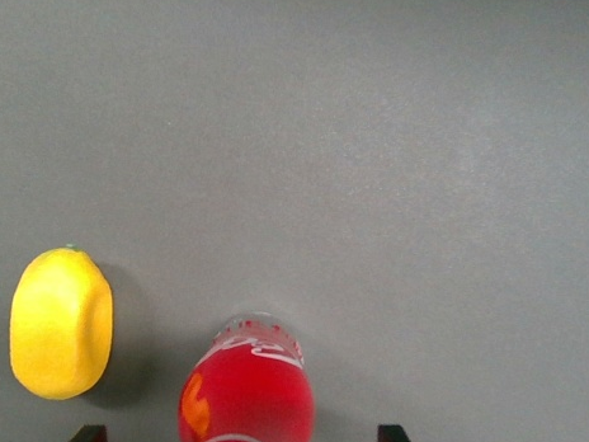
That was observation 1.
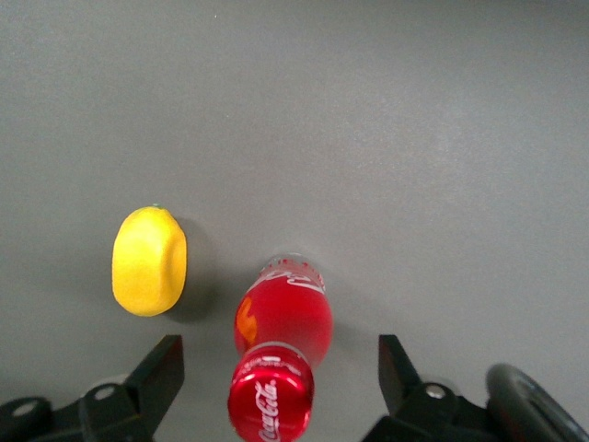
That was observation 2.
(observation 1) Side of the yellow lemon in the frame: left.
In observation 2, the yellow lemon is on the left.
